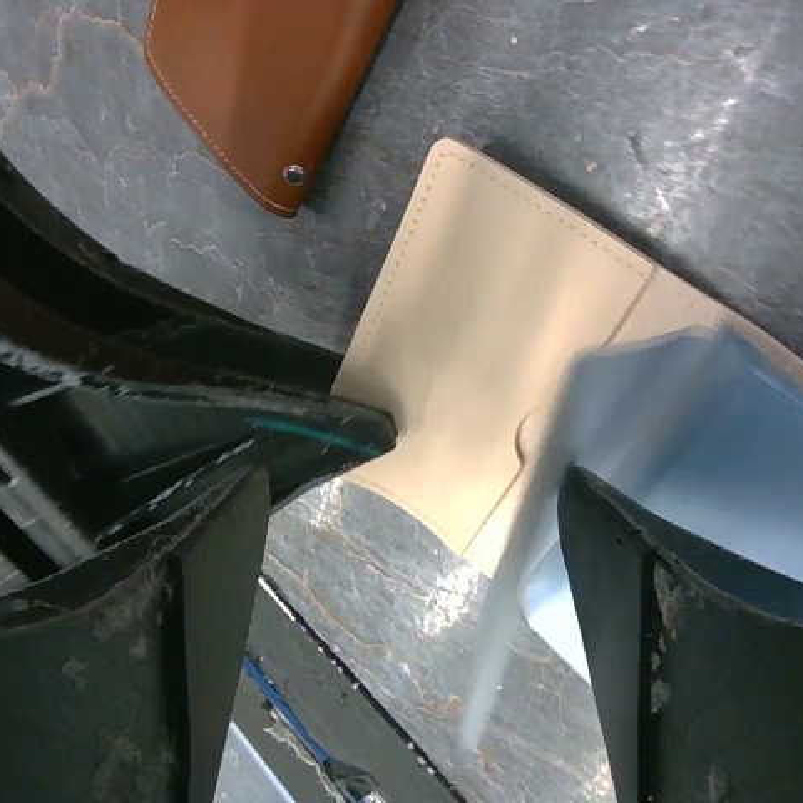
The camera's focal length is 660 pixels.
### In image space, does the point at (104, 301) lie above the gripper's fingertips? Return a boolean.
true

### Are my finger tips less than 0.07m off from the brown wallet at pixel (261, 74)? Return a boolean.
false

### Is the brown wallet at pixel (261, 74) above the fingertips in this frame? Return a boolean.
true

